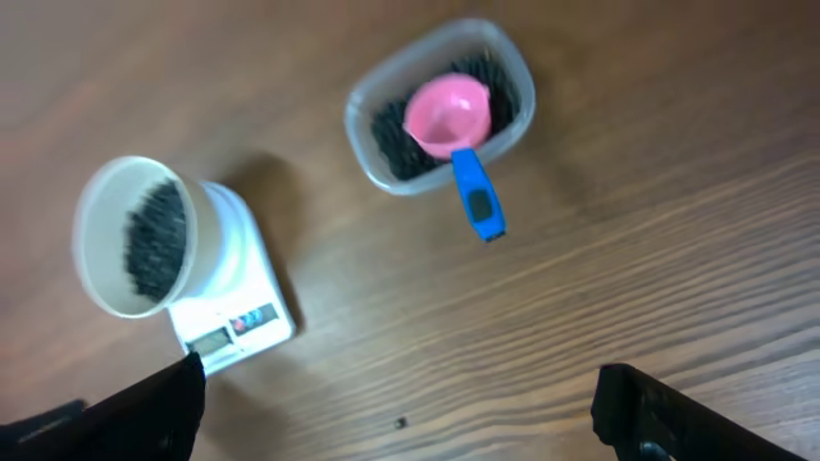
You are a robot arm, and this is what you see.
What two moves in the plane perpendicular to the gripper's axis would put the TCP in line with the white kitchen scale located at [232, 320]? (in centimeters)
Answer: Left: 20.4 cm, then down: 22.5 cm
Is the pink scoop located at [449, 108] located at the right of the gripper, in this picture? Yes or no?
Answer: Yes
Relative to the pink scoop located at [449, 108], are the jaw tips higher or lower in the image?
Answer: Lower
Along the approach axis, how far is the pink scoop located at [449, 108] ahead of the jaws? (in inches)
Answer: About 12.6 in
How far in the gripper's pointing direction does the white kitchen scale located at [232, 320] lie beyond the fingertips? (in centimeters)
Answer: About 32.1 cm
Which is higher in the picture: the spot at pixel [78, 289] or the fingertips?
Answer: The spot at pixel [78, 289]
